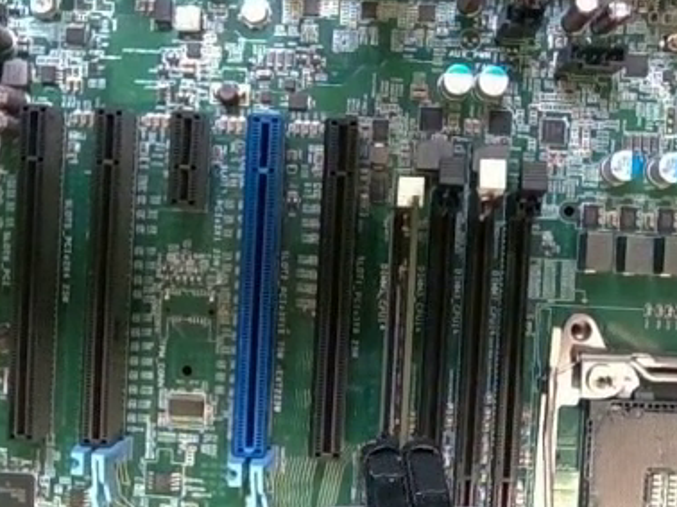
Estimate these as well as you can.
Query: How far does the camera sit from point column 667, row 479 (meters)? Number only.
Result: 0.188
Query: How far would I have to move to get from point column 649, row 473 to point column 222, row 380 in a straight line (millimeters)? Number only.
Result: 119
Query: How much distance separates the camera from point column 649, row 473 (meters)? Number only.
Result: 0.189
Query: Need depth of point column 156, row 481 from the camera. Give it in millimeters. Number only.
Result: 192
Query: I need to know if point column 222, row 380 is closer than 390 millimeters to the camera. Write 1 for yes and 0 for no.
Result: 1
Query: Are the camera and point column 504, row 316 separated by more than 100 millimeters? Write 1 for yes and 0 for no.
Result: 1
